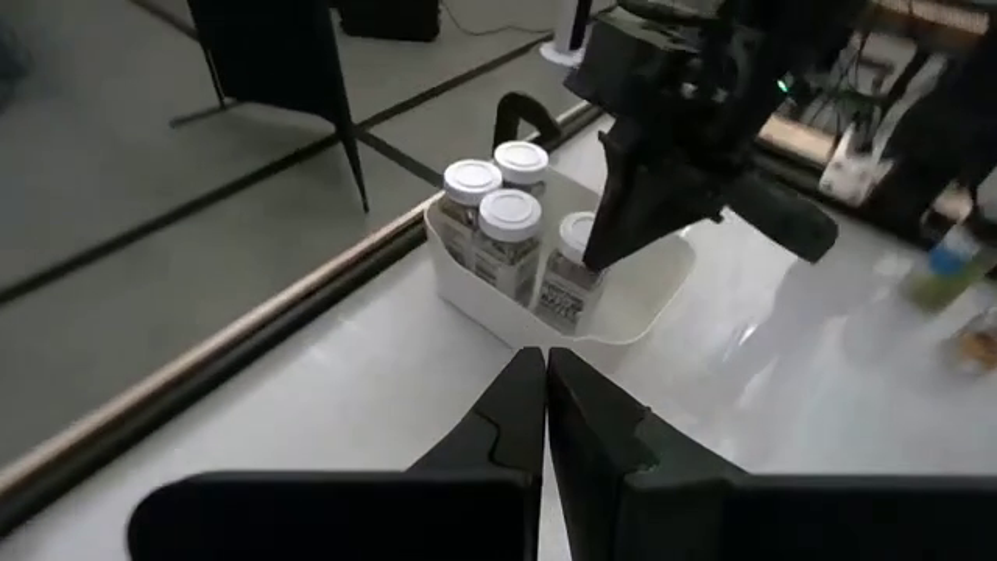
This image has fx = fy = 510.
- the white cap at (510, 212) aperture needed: 43 millimetres
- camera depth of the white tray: 438 millimetres
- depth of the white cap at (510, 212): 353 millimetres
